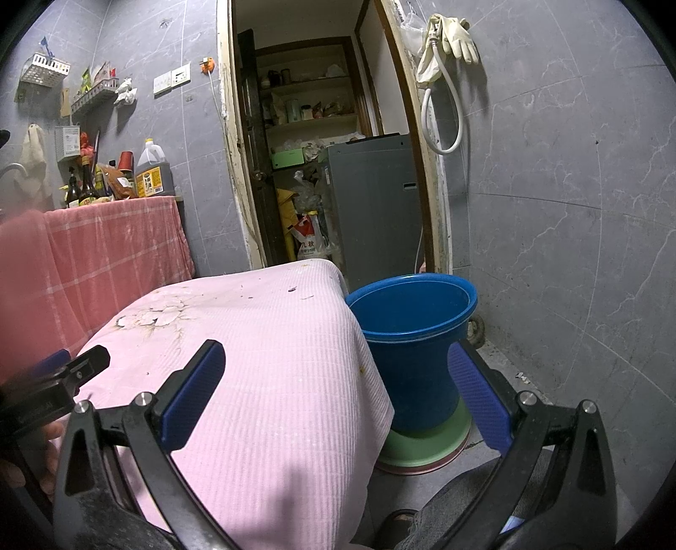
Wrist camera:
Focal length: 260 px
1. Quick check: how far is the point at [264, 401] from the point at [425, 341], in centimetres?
Around 25.4 centimetres.
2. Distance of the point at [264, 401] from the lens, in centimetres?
Around 18.0 centimetres.
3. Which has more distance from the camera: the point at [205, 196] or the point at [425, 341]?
The point at [205, 196].
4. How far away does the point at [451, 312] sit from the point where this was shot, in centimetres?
Around 51.2 centimetres.
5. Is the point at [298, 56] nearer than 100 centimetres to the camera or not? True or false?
False.
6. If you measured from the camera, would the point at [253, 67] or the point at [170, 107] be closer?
The point at [170, 107].
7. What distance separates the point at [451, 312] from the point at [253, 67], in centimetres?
Around 192.1 centimetres.
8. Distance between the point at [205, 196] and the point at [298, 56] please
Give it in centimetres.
Around 186.3 centimetres.
